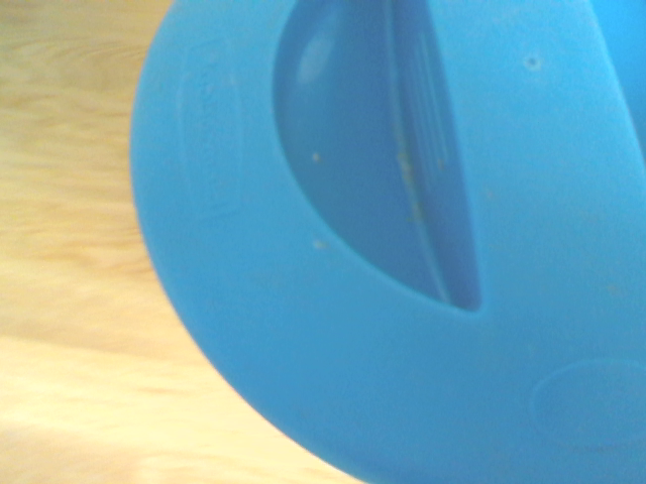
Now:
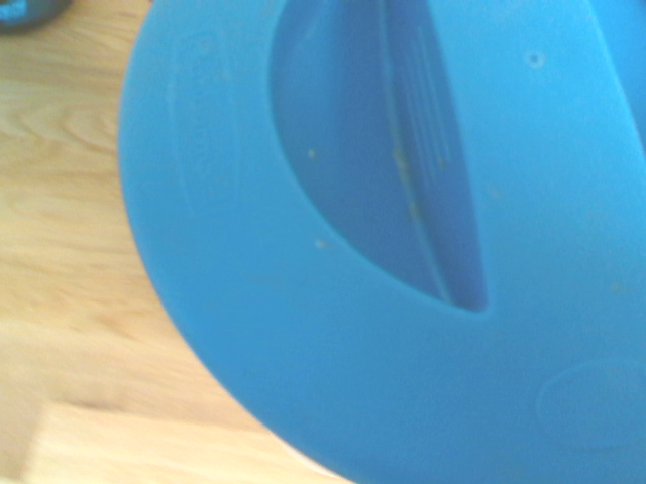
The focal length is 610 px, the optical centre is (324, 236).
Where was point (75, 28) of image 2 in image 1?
out of view
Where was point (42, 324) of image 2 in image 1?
out of view
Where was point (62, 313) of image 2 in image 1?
out of view
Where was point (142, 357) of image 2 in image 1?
[4, 274]
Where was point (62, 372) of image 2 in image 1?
out of view
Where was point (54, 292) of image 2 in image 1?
out of view
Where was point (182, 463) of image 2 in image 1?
[34, 373]
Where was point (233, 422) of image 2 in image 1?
[87, 336]
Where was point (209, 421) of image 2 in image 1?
[63, 335]
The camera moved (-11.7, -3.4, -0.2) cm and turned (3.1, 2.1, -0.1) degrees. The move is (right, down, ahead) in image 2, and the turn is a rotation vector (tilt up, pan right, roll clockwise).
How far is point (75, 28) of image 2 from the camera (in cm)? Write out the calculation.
Same point in image 1: out of view, so can't triangulate
Estimated depth ≈ 55.4 cm
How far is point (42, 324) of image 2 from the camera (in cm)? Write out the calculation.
Same point in image 1: out of view, so can't triangulate
Estimated depth ≈ 44.1 cm
